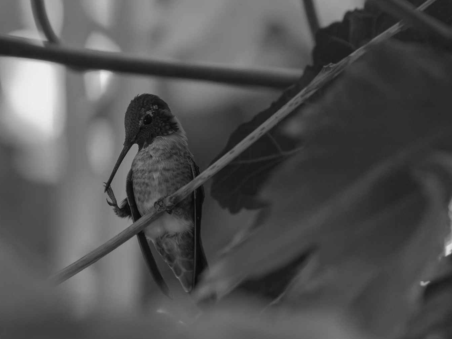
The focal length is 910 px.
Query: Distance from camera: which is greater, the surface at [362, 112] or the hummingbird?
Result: The hummingbird
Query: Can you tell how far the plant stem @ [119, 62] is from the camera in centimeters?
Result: 36.6 cm
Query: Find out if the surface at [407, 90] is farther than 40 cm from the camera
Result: Nope
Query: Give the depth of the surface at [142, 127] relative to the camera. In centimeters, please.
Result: 34.5 cm
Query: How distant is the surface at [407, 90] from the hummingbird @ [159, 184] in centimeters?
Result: 11.5 cm
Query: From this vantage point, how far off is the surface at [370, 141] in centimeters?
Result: 25.3 cm
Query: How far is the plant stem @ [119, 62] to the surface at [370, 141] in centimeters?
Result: 14.1 cm
